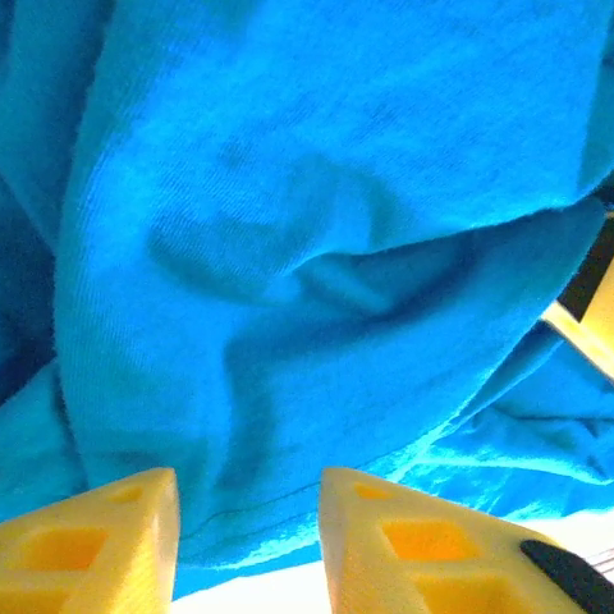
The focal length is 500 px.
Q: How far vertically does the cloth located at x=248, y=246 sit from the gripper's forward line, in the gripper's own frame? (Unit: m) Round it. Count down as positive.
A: -0.04
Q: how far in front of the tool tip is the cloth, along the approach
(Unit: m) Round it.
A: 0.02
